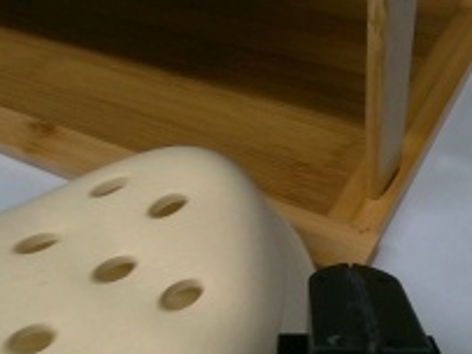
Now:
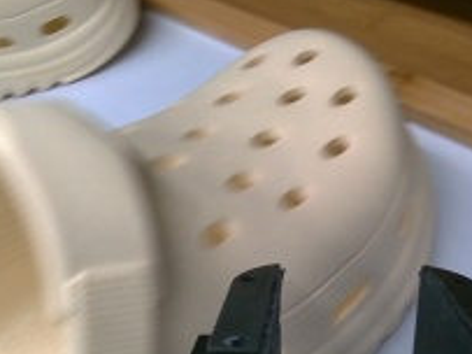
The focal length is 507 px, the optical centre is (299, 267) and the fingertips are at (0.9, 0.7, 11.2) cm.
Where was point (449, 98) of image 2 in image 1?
[84, 146]
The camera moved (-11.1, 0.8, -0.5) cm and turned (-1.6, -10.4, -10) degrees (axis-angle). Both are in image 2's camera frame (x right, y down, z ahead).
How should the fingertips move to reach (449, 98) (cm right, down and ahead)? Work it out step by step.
Same point in image 1: (84, 146)
Lens distortion: small
Corrected for the turn = (84, 146) rotated by (1.6, 10.4, 10) degrees = (208, 112)
Disparity in x = 208 - 449 = -241 px
Pixels from centre = 208 - 299 = -91 px
Depth = (focal length * move right - pixels from centre * move ahead) / disparity = (507 * (-11.1) - (-91) * (-0.5)) / (-241) = (-5627.7 - 45.5) / (-241) = -5673.2 / (-241) = 23.5 cm
Right of the camera = (x - centre x) * depth / focal length = (449 - 299) * 23.5 / 507 = 7.0 cm
Down from the camera = (y - centre y) * depth / focal length = (98 - 267) * 23.5 / 507 = -7.8 cm
From the fingertips = (right, down, depth) - fingertips = (7.0, -7.8, 23.5) - (0.9, 0.7, 11.2) = (6.1, -8.5, 12.3) cm
Between the fingers? no
